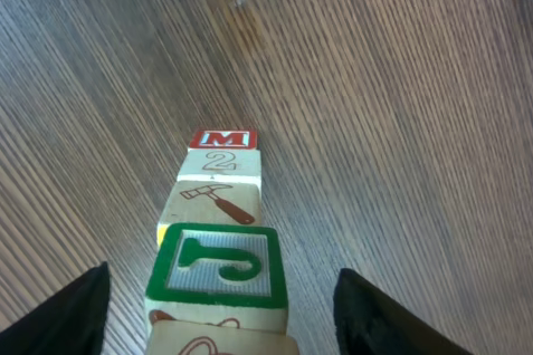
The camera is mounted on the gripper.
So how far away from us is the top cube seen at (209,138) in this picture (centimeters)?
17.3 centimetres

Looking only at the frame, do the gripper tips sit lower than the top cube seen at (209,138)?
yes

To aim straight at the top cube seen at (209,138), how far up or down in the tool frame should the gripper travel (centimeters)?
up: 0.5 centimetres

